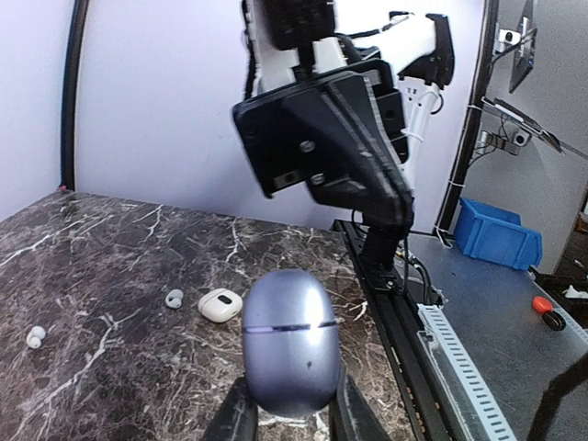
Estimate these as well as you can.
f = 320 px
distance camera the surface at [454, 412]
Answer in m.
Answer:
0.265 m.
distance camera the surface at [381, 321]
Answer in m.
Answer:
0.421 m.
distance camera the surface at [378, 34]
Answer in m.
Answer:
0.331 m.
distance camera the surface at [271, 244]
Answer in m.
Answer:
0.592 m.
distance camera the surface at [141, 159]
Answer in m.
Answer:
0.718 m.
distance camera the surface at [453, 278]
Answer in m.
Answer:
0.566 m.
